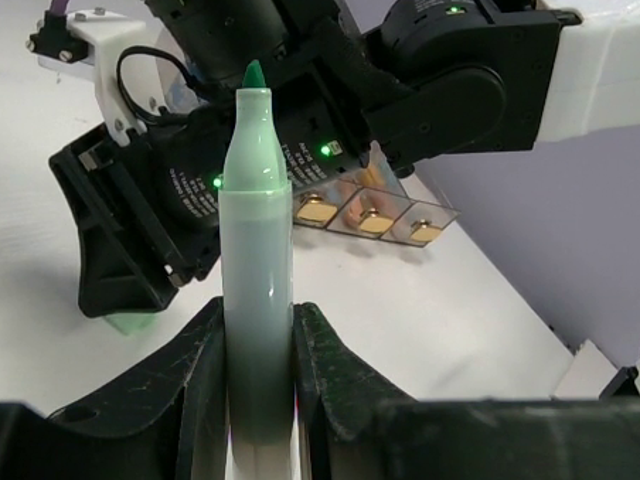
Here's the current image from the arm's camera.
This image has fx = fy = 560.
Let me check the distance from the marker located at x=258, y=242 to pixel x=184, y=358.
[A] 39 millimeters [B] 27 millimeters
[B] 27 millimeters
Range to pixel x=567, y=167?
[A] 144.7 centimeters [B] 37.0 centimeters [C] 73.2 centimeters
[C] 73.2 centimeters
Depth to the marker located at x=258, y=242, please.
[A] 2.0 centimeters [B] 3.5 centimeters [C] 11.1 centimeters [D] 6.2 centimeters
[C] 11.1 centimeters
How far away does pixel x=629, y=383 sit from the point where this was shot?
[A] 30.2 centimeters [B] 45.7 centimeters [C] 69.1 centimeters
[B] 45.7 centimeters
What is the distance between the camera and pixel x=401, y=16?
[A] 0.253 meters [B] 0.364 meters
[A] 0.253 meters
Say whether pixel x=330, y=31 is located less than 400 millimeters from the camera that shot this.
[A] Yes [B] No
[A] Yes
